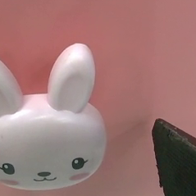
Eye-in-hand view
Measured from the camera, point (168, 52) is 133 mm away.
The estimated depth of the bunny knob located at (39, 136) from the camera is 123 mm.
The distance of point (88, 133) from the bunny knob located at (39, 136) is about 20 mm.
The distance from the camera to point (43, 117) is 122 mm.
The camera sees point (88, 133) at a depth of 130 mm.
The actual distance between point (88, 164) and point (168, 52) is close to 57 mm.
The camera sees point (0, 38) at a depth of 116 mm.
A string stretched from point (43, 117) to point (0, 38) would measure 34 mm.
